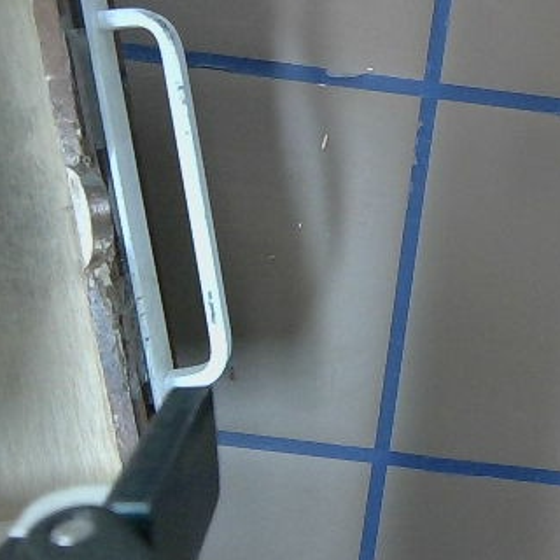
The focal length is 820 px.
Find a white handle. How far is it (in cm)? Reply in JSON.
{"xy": [100, 18], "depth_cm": 33.4}
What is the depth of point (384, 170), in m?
0.498
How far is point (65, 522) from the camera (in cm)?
10.0
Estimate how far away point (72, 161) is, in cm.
31.4
